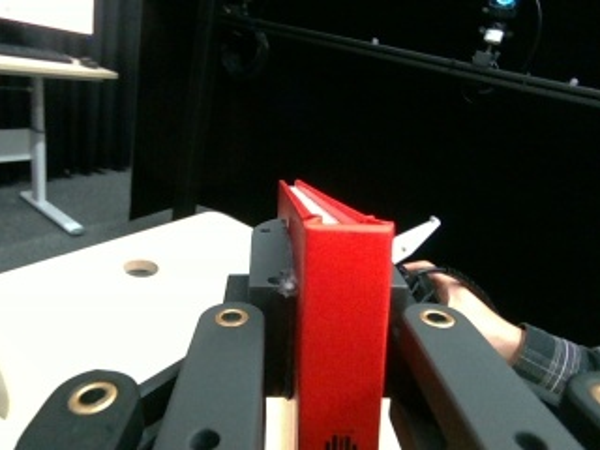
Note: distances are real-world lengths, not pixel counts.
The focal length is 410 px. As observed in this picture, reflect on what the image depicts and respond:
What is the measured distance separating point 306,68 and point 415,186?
600mm

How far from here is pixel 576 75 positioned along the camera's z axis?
1131mm

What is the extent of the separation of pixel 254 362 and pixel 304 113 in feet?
5.16

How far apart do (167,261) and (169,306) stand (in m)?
0.11

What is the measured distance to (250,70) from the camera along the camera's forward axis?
1657 mm

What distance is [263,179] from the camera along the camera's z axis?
172.7 cm

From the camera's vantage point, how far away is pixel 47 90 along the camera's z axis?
2.06 metres

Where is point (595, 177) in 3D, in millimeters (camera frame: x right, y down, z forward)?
(790, -129, 1138)

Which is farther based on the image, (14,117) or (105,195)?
(105,195)

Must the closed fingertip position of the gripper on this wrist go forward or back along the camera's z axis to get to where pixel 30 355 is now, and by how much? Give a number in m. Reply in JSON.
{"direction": "forward", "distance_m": 0.259}

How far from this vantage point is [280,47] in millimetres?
1575

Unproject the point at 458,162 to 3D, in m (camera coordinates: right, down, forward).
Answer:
(0.495, -0.198, 1.309)

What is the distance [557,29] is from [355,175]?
0.70m

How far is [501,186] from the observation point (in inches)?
49.52

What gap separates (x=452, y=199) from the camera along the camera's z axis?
4.392 ft

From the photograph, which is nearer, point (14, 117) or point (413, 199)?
point (413, 199)

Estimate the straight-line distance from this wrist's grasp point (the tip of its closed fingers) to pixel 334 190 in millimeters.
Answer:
1458

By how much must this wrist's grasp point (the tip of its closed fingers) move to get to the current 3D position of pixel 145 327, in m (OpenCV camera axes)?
(-0.179, 0.110, 0.338)

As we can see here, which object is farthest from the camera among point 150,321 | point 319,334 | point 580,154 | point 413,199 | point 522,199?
point 413,199

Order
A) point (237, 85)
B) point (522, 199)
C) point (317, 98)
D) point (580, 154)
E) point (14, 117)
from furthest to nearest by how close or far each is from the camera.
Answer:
point (14, 117) > point (237, 85) > point (317, 98) > point (522, 199) > point (580, 154)

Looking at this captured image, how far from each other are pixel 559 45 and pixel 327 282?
1.37m

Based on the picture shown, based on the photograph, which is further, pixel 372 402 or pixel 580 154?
pixel 580 154

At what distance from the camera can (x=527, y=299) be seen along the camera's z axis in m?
1.28

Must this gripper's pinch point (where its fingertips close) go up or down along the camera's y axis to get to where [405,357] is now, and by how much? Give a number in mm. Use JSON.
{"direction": "down", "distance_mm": 17}

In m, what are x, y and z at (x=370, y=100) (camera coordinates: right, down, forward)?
(0.240, -0.432, 1.422)

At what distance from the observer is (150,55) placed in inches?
57.66

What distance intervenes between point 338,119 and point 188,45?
2.224ft
